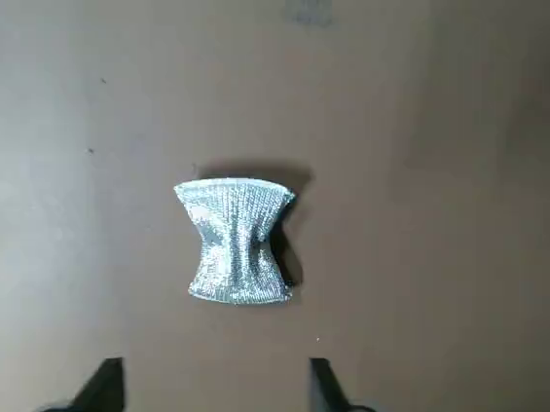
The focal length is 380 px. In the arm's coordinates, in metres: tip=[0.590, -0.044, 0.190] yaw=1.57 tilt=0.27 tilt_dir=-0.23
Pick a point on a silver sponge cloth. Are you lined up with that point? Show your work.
Silver sponge cloth: pixel (236, 241)
Spot straight below the gripper: (242, 226)
Error right in the image ≈ -0.005 m
Error up in the image ≈ -0.012 m
Image right, in the arm's axes = (cos(yaw), sin(yaw)) = (cos(1.57), sin(1.57)) = (0.001, 1.000)
Image up, in the arm's axes = (-sin(yaw), cos(yaw)) = (-1.000, 0.001)
Move = error right × image right + error up × image up = -0.005 × (0.001, 1.000) + (-0.012) × (-1.000, 0.001) = (0.012, -0.005) m
Target = tip + move = (0.590, -0.044) + (0.012, -0.005) = (0.602, -0.049) m
Distance to move = √(0.012² + (-0.005)²) = 0.013 m
Lined up (within 0.02 m)? 0.013 < 0.02, so yes
